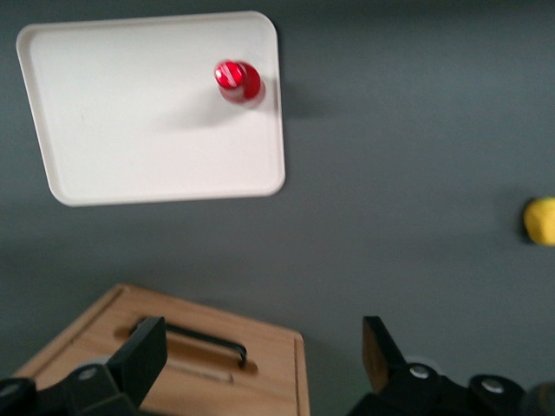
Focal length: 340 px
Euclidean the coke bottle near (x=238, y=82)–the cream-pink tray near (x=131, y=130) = 26.7 cm
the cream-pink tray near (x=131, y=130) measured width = 26.9 cm
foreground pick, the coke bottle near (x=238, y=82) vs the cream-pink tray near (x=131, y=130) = The coke bottle
